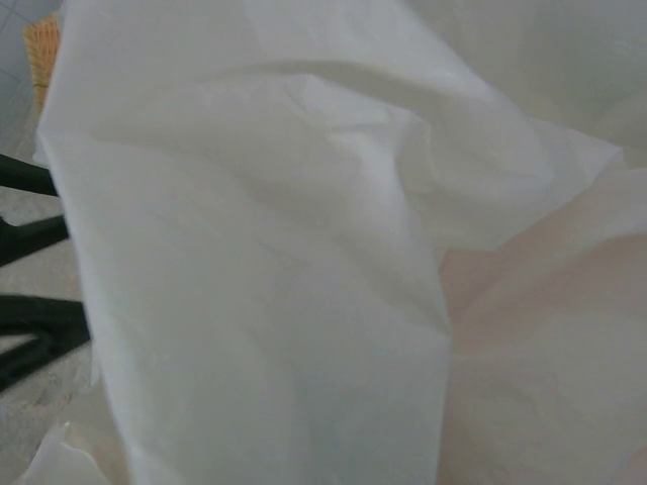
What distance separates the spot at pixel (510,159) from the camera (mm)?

Its depth is about 223 mm.

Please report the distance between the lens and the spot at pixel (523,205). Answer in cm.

22.2 cm from the camera.

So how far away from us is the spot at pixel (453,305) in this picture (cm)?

It's roughly 23.3 cm from the lens.

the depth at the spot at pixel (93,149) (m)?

Around 0.185 m.

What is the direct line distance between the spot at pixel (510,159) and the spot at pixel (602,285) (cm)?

They're about 8.4 cm apart.

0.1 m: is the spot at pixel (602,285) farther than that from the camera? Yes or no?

Yes.

